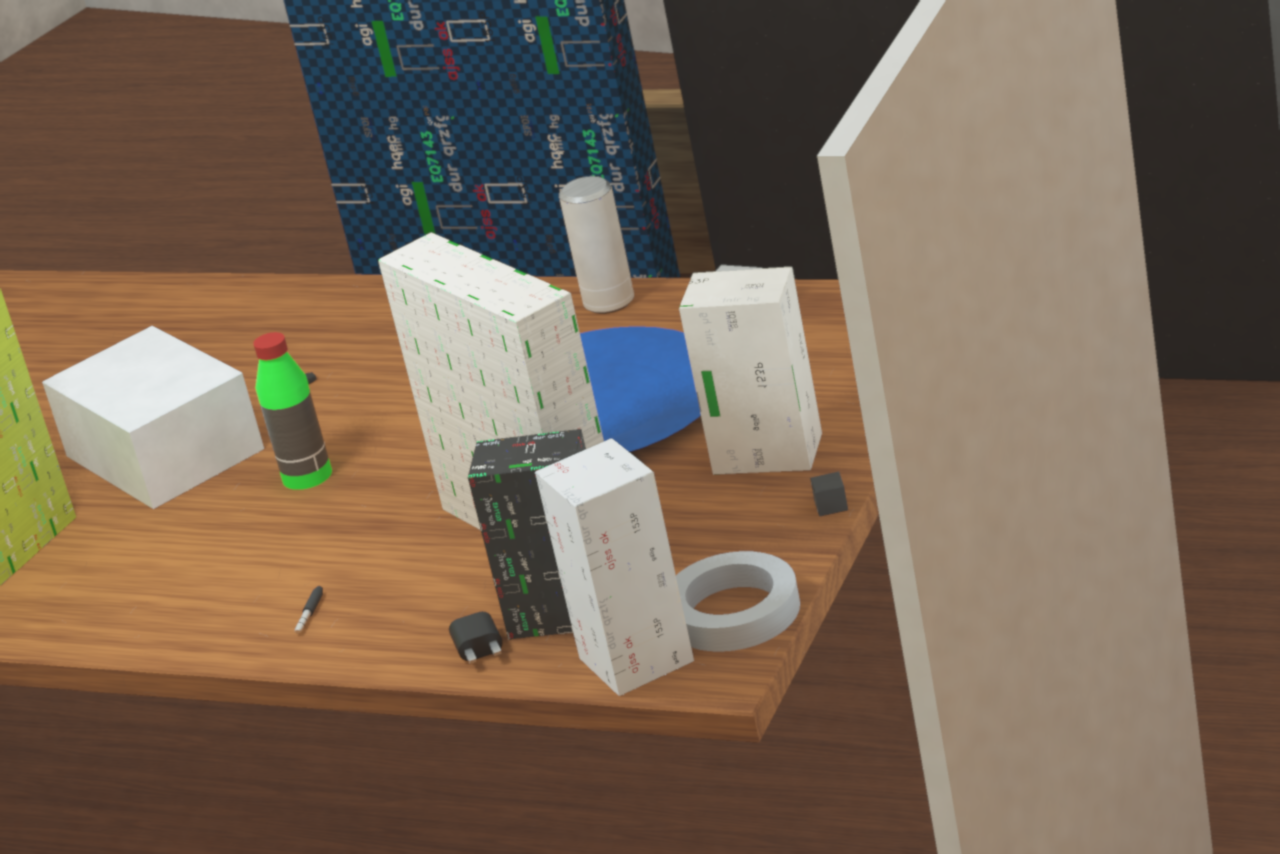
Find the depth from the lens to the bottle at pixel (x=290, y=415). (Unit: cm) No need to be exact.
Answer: In camera coordinates, the bottle at pixel (x=290, y=415) has a depth of 282 cm.
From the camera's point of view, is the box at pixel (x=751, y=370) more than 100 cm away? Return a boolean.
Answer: True
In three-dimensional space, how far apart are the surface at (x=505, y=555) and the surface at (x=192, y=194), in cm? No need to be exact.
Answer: The Euclidean distance from the surface at (x=505, y=555) to the surface at (x=192, y=194) measures 290 cm.
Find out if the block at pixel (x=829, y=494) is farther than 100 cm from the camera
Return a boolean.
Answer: True
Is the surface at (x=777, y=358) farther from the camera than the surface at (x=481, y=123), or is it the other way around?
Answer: Comparing the surface at (x=777, y=358) with the surface at (x=481, y=123), the object at greater depth is the surface at (x=481, y=123).
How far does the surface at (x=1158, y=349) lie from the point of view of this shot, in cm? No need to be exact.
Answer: The surface at (x=1158, y=349) sits 411 cm from the camera.
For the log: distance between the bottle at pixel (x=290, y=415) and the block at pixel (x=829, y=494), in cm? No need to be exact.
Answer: A string stretched from the bottle at pixel (x=290, y=415) to the block at pixel (x=829, y=494) would measure 53 cm.
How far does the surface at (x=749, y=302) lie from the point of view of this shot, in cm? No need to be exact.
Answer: Looking through the camera, the surface at (x=749, y=302) is about 264 cm away.
